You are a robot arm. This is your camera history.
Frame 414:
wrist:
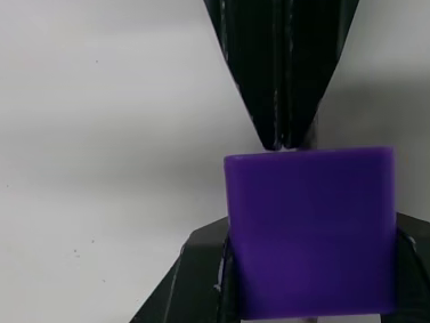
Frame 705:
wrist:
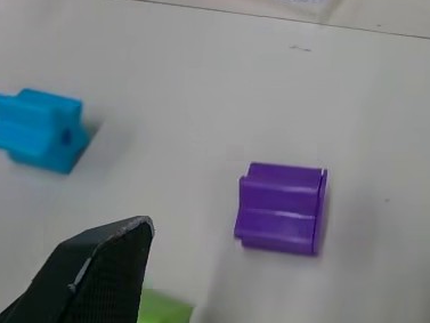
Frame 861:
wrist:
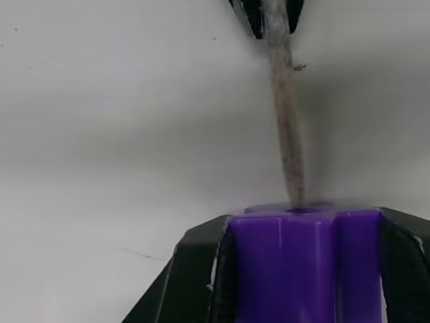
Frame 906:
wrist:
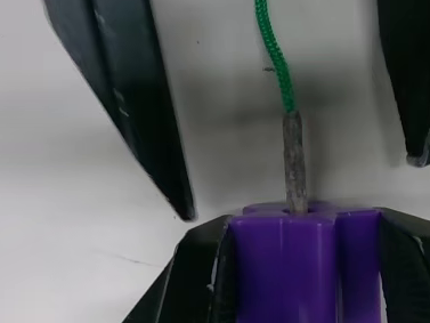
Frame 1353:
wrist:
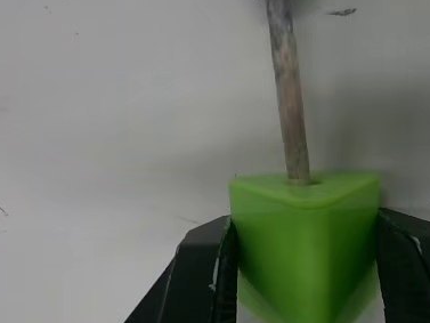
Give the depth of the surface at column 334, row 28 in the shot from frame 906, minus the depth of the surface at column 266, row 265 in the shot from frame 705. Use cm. -5.7 centimeters
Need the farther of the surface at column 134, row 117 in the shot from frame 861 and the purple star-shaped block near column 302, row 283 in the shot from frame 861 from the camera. The surface at column 134, row 117 in the shot from frame 861
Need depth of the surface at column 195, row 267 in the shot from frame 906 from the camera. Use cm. Approximately 7.2 centimeters
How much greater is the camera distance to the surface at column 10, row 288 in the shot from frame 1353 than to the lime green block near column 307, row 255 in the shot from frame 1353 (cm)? Approximately 3.5 centimeters
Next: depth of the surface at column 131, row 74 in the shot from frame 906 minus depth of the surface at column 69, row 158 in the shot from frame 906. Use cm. Approximately -3.7 centimeters
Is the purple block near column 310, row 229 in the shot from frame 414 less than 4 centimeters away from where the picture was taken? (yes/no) No
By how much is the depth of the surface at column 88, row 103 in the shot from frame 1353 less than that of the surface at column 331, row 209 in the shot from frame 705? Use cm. 6.7 centimeters
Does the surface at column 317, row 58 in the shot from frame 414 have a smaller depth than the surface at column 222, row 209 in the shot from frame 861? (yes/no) Yes
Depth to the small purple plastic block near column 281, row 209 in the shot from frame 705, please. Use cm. Approximately 15.9 centimeters
